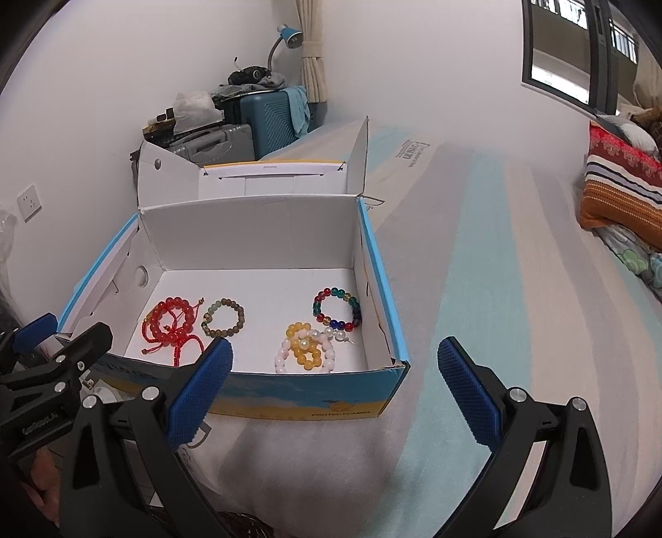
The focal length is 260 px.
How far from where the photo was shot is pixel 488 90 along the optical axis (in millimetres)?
773

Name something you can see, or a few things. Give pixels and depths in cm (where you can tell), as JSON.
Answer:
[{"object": "window", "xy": [579, 54]}, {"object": "multicoloured bead bracelet", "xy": [337, 311]}, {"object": "open cardboard box", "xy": [248, 231], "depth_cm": 33.3}, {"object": "brown-green bead bracelet", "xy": [223, 316]}]

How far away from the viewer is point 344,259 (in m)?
0.374

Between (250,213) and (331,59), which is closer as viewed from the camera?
(250,213)

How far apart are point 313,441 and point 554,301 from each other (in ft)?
1.453

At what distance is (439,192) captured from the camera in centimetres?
65.0

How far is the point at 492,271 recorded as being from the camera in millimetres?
393

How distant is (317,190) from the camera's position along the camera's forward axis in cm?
52.9

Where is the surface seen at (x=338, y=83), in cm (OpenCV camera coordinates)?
(0.4, -94.6, 104.7)

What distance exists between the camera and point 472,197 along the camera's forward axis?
637 mm

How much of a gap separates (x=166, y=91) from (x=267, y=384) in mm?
1104

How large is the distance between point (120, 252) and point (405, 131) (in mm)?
1169

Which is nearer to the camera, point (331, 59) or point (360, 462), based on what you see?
point (360, 462)

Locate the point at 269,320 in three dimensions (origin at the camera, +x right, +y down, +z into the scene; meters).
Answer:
(-0.085, 0.064, 0.306)

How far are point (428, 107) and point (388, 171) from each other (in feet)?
1.812

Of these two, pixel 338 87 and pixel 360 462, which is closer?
pixel 360 462

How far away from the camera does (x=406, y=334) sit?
292mm

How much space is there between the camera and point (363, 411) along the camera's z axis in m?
0.203
